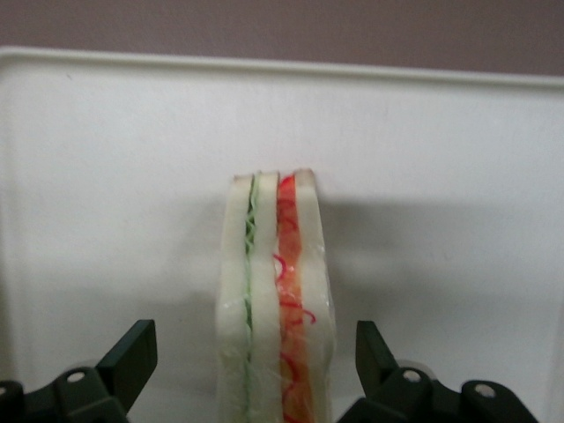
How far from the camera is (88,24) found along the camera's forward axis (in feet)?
0.605

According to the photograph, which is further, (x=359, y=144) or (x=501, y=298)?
(x=501, y=298)

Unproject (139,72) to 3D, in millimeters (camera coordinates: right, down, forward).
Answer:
(-80, -80, 189)

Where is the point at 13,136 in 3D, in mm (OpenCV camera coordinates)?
(-153, -45, 192)

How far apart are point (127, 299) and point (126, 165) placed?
0.083 meters

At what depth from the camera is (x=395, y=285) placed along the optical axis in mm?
218

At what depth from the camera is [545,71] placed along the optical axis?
7.78 inches

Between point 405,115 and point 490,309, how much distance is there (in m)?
0.139

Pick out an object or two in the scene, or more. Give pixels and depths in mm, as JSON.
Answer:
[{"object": "cream tray", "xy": [106, 176], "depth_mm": 198}, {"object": "sandwich", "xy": [278, 300], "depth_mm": 148}]

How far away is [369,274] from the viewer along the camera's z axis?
21.6 cm

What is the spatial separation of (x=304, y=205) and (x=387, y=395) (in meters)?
0.106

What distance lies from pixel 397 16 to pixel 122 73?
15.6 cm

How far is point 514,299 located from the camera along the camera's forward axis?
0.731 feet

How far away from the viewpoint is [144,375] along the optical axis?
138 mm

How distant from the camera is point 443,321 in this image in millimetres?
224

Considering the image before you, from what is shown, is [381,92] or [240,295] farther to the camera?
[381,92]

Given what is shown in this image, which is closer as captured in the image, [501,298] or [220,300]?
[220,300]

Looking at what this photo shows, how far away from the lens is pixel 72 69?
7.36 inches
